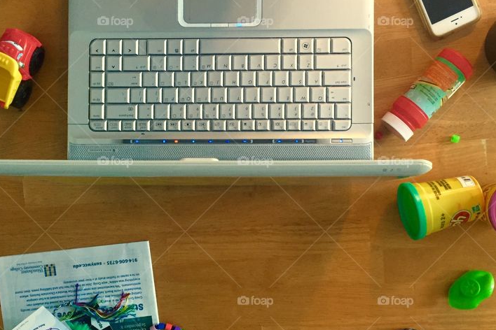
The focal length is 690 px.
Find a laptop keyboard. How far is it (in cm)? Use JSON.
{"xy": [221, 84], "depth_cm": 72.1}
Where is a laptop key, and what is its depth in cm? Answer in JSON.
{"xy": [239, 46], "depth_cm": 72.3}
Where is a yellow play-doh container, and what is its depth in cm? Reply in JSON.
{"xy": [438, 204], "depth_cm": 72.9}
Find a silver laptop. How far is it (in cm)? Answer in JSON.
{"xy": [221, 71], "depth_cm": 72.2}
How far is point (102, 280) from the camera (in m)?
0.777
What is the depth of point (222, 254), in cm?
77.7
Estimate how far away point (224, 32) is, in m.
0.725
